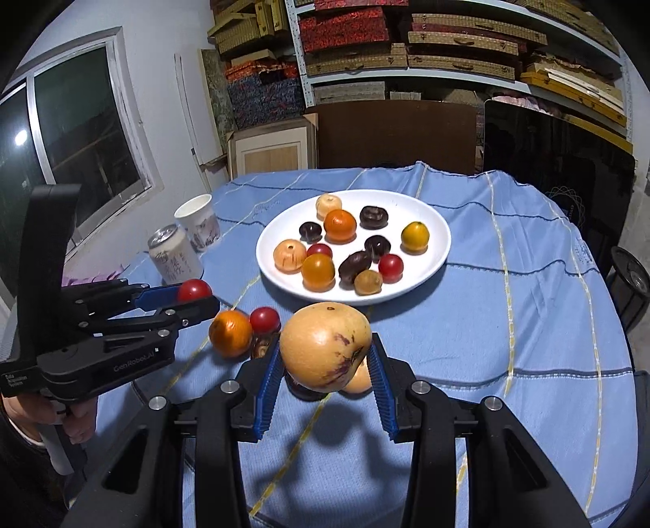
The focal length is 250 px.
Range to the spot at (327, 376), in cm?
Maybe 9.1 centimetres.
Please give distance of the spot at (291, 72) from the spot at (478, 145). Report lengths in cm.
About 116.4 centimetres, straight-line.
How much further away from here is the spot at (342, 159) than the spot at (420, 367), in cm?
The spot at (342, 159) is 104.0 centimetres farther back.
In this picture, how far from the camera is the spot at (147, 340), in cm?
Roughly 10.2 centimetres.
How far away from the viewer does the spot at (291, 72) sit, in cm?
Approximately 115.6 centimetres.
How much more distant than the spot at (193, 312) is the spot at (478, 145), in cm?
Depth difference is 76.2 centimetres.
